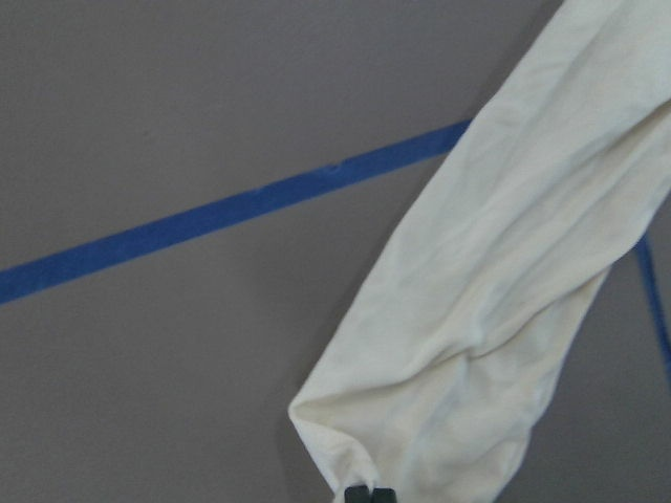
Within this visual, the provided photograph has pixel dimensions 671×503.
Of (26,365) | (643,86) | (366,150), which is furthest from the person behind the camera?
(643,86)

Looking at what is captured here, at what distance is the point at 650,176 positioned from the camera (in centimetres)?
22.2

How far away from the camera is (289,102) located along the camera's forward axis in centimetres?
18.5

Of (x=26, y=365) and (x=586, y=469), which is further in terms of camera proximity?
(x=586, y=469)

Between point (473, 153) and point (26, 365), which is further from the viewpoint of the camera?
point (473, 153)

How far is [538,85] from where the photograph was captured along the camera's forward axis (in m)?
0.211

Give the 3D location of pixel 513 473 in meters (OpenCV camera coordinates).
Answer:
(0.074, 0.091, 0.203)

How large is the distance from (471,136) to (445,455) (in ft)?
0.428

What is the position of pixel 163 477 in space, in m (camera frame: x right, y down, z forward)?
(-0.060, 0.078, 0.169)

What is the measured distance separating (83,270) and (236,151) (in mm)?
67

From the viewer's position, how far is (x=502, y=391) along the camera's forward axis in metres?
0.204

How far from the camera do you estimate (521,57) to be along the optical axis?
0.709 feet

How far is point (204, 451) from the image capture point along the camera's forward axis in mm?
174

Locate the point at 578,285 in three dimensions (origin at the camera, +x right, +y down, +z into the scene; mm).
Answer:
(105, 14, 211)

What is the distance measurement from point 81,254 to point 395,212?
0.380 feet

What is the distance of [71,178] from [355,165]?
0.101 m

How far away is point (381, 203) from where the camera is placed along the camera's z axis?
195mm

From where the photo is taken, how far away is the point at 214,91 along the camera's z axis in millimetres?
176

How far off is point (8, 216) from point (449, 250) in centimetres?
15.8

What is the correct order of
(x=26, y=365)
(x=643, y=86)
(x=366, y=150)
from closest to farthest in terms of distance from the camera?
(x=26, y=365) < (x=366, y=150) < (x=643, y=86)

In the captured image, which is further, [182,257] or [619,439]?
[619,439]

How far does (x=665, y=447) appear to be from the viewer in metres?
0.237

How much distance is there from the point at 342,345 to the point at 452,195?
7.6 centimetres
